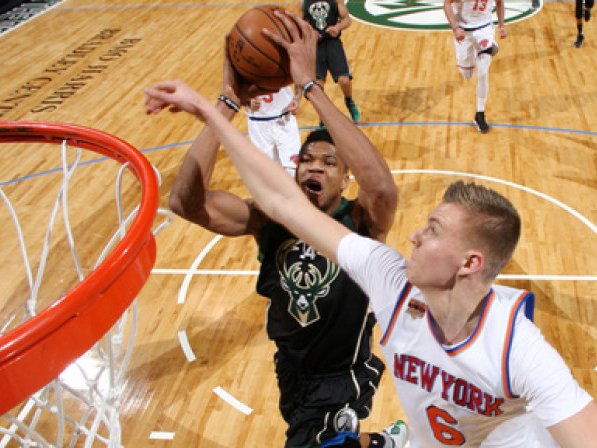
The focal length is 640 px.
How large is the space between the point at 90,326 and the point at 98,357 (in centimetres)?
284

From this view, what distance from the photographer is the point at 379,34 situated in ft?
35.6

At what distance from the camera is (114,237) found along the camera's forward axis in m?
3.14

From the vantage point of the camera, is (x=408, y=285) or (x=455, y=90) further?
(x=455, y=90)

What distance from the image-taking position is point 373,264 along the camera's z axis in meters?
2.20

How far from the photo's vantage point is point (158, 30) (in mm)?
11771

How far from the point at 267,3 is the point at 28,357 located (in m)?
11.4

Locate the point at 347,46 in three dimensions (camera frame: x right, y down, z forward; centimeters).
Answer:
(81, -293, 1047)

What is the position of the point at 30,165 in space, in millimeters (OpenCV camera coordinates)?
(-3144, -688, 7656)

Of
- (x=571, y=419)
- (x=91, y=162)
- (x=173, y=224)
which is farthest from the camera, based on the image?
(x=91, y=162)

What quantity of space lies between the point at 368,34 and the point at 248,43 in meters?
8.40

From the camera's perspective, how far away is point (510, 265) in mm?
5375

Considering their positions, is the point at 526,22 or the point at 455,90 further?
the point at 526,22

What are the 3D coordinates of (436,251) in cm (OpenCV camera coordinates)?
(43, 8, 195)

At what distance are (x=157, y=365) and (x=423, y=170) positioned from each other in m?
3.56

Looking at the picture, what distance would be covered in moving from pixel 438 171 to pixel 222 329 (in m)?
3.09

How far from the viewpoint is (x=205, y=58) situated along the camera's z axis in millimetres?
10301

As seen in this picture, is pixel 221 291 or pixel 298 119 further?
pixel 298 119

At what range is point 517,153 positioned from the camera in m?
7.00

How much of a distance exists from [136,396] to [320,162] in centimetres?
242

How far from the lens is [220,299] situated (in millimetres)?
5298

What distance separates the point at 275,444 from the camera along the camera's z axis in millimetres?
4032

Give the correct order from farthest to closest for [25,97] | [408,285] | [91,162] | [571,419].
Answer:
[25,97] → [91,162] → [408,285] → [571,419]
